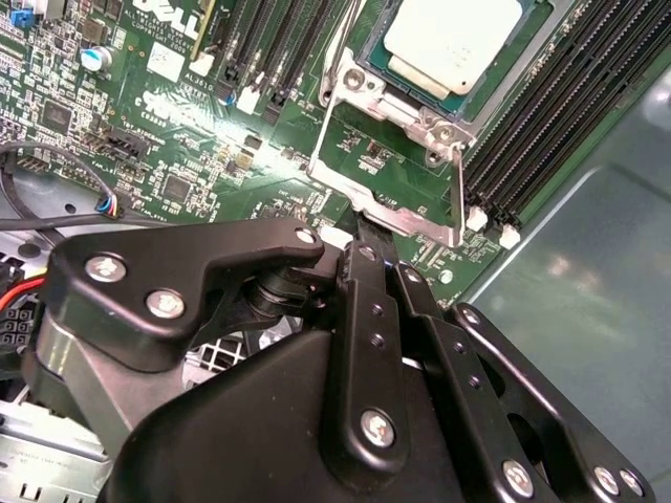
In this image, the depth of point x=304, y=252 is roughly 4 inches.
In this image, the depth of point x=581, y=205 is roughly 7 inches.
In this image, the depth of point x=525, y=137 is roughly 7 inches.
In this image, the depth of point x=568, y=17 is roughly 6 inches.
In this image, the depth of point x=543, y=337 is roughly 8 inches.
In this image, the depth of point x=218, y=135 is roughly 7 inches.
